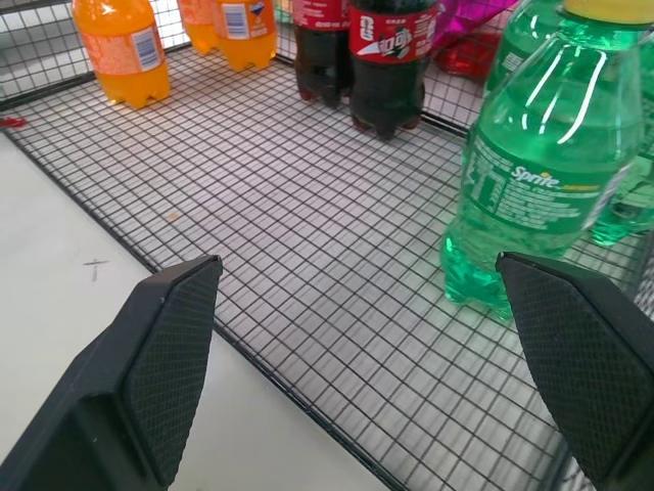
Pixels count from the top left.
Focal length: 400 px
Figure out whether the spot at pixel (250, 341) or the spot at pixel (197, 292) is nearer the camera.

spot at pixel (197, 292)

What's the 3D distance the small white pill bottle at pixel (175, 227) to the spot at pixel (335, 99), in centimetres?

Not visible

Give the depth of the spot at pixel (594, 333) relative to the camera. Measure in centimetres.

6.9

